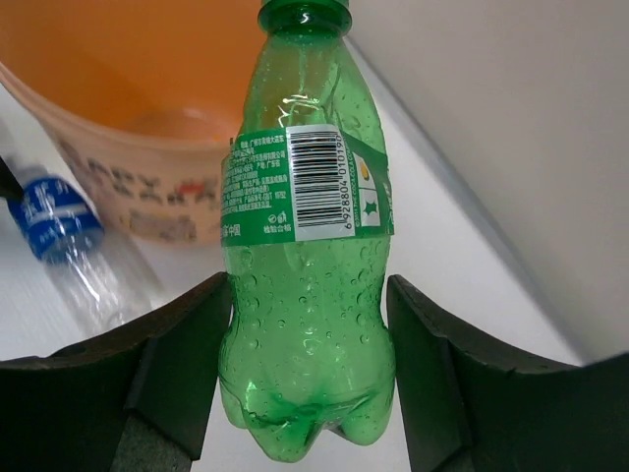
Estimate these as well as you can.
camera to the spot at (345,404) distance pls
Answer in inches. Around 4.4 inches
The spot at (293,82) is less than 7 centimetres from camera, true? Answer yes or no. No
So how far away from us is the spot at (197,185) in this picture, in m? Around 0.279 metres
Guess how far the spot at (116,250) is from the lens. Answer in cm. Around 42.1 centimetres
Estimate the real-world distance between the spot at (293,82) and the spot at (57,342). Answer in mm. Around 393 millimetres
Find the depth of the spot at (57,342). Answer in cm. Around 37.6 centimetres
